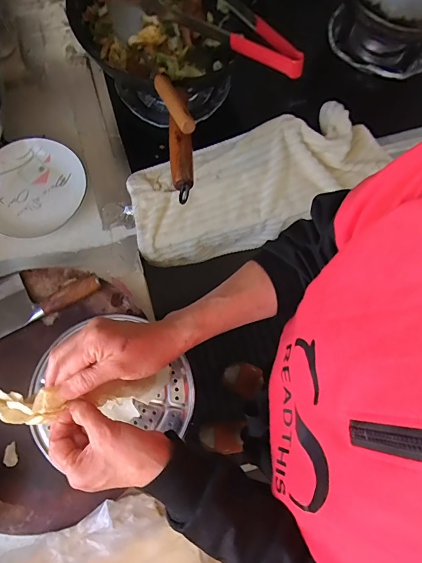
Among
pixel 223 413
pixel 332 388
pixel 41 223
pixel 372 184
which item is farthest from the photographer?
pixel 223 413

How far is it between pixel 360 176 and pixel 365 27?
0.300m

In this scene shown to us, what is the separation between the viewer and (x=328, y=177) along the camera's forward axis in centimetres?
70.7

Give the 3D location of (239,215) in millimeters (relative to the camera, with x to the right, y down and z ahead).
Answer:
(52, -121, 703)

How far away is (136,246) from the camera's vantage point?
687 millimetres

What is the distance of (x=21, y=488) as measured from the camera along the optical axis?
0.513 metres

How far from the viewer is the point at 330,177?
705 millimetres

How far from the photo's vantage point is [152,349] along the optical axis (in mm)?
339

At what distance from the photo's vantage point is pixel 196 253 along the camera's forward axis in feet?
2.422

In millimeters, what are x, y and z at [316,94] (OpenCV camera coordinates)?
(230, -407, 860)

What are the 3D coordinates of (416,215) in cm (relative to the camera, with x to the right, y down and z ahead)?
(12.5, -3.9, 23.5)

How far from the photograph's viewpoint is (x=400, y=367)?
0.215 meters

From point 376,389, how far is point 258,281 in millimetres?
189

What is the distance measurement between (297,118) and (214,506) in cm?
65.2

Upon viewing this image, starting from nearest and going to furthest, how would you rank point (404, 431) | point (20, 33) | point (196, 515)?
point (404, 431) → point (196, 515) → point (20, 33)

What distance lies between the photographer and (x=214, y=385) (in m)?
1.376

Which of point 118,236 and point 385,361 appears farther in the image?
point 118,236

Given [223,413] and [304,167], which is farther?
[223,413]

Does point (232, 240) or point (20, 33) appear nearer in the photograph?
point (232, 240)

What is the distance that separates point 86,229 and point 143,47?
32.6 cm

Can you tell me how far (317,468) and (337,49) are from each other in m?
0.842

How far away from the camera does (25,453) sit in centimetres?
52.7

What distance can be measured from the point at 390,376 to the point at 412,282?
6.0 centimetres
